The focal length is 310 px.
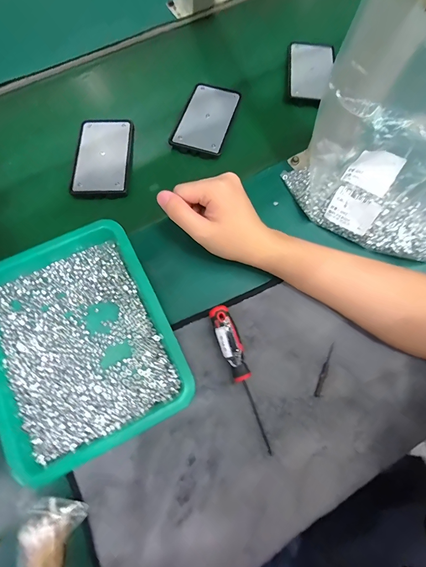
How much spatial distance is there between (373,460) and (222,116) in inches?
17.53

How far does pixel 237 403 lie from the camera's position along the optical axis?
31.2 cm

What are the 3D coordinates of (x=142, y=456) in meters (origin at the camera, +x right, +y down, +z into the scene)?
(-0.067, 0.165, 0.296)

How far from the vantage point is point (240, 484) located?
294 mm

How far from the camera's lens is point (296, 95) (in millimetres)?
435

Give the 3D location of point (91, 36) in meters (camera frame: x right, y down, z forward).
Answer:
(-0.248, -0.505, 0.633)

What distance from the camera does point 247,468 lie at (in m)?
0.298

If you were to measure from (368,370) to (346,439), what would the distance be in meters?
0.074

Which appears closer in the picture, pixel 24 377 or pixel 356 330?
pixel 24 377

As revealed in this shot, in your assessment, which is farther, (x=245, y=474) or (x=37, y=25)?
(x=37, y=25)

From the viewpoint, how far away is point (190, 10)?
49.0 cm

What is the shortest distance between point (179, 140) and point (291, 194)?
164 mm

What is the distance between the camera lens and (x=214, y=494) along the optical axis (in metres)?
0.290

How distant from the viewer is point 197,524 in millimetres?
284

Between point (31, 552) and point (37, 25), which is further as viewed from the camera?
point (37, 25)

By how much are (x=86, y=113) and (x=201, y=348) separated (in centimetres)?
36.2

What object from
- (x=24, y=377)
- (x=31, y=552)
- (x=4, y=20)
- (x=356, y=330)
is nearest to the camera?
(x=31, y=552)

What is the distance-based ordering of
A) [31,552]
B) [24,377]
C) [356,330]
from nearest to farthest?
[31,552]
[24,377]
[356,330]

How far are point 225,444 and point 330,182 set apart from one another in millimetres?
319

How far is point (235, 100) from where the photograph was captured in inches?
17.33

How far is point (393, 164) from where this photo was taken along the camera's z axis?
12.28 inches

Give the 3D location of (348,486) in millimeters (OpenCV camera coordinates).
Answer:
(128, 192, 292)

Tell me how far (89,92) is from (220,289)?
337 mm
